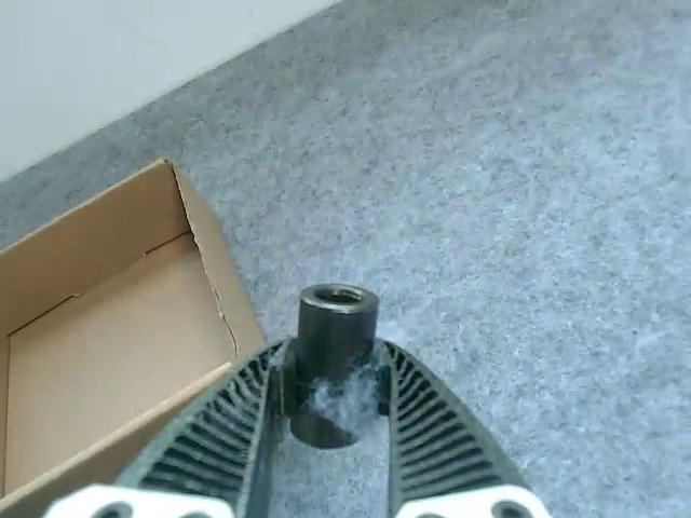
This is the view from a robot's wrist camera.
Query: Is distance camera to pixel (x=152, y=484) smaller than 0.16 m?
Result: yep
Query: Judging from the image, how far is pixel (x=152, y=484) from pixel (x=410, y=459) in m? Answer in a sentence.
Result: Measured point to point, pixel (x=152, y=484) and pixel (x=410, y=459) are 0.043 m apart.
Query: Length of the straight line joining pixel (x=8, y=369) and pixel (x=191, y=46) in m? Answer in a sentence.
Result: The direct distance between pixel (x=8, y=369) and pixel (x=191, y=46) works out to 0.270 m.
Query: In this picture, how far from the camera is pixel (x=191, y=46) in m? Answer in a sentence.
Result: In this image, the depth of pixel (x=191, y=46) is roughly 0.394 m.
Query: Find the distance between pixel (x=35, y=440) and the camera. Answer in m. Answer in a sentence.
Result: From where the picture was taken, pixel (x=35, y=440) is about 0.250 m away.
